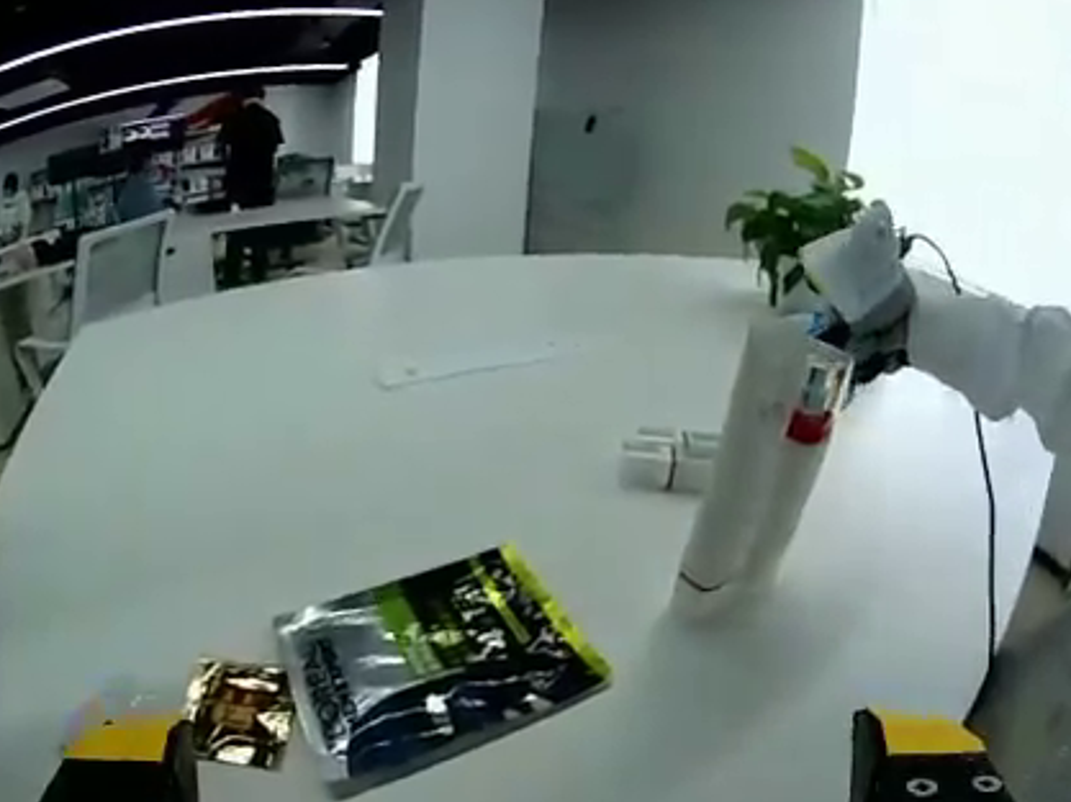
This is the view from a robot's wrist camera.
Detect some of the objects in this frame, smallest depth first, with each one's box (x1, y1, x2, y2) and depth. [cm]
gold foil packet: [185, 658, 293, 769]; 23.4 cm
green potted plant: [727, 147, 866, 306]; 93.7 cm
grey mesh chair: [15, 211, 172, 396]; 126.7 cm
grey mesh chair: [347, 183, 424, 267]; 190.6 cm
grey mesh chair: [275, 154, 336, 201]; 319.8 cm
black monitor: [118, 116, 185, 149]; 342.9 cm

